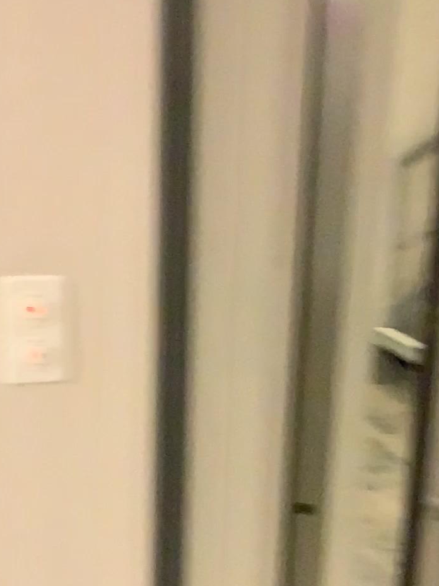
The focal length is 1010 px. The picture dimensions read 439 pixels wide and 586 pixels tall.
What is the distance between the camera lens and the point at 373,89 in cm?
85

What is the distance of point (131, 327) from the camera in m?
1.39

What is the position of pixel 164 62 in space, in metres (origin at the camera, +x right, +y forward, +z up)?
(-0.07, 1.27, 0.28)

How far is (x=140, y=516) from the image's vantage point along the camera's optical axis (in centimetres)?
145

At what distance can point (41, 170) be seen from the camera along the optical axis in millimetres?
1298

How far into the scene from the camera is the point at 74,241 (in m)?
1.33

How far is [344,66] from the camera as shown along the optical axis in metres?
0.85

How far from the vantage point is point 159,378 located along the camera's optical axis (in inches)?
50.9

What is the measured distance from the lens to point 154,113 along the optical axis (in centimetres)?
129

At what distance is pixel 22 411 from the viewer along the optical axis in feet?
4.44

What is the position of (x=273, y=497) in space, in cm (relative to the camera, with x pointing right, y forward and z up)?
(8, 146, -30)
